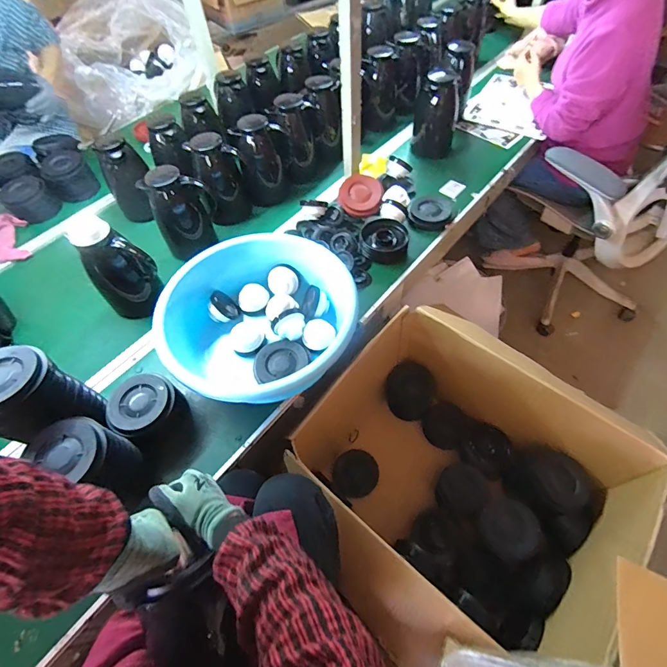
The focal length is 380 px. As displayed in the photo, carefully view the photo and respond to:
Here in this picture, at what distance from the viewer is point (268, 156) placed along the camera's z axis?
102.4cm

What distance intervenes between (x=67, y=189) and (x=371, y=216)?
0.846 meters

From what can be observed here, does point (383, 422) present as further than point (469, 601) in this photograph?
Yes

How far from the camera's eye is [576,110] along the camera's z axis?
1.030m

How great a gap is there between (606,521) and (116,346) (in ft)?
3.935

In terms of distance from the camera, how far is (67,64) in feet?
4.236

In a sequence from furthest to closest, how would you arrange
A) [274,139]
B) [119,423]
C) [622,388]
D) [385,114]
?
[622,388] → [385,114] → [274,139] → [119,423]

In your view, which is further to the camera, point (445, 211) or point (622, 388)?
point (622, 388)

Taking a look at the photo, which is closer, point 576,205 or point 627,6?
point 627,6

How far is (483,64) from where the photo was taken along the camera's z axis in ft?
4.504

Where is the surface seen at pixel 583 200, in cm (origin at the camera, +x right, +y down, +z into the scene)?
(85.1, -45.3, 128.0)

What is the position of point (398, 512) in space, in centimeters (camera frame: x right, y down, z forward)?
(18.0, 49.9, 105.0)

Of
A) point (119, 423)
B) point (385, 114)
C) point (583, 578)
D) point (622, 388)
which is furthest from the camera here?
point (622, 388)

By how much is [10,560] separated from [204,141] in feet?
3.089

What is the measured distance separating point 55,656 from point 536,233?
6.319 ft

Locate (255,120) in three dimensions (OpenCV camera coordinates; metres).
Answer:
(-0.206, -0.562, 0.994)

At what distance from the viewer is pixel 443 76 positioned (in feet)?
3.222

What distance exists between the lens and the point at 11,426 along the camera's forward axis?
0.553 meters

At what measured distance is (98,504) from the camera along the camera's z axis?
34.3 cm

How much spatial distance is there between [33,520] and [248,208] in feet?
3.103

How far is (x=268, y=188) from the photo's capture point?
108.8 centimetres

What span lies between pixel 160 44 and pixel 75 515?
182.3 centimetres

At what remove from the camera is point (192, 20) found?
0.984m
